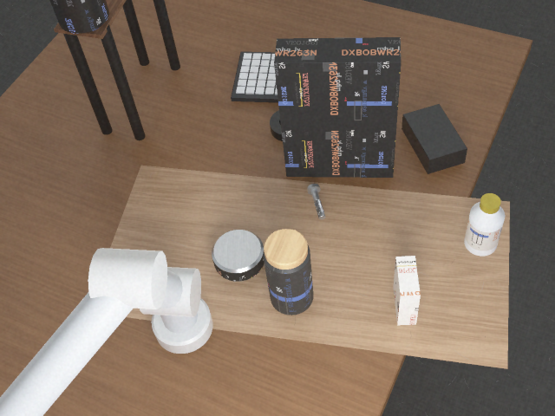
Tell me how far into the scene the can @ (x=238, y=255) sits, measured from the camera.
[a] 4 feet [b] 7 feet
[a] 4 feet
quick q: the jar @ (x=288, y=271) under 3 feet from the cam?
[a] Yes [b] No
[b] No
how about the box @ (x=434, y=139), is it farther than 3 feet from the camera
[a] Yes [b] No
[a] Yes
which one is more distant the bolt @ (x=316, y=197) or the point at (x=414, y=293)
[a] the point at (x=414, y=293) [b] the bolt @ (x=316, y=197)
[b] the bolt @ (x=316, y=197)
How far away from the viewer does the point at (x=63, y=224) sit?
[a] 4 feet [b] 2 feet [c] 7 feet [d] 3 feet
[a] 4 feet
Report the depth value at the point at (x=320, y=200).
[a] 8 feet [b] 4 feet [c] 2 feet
[b] 4 feet
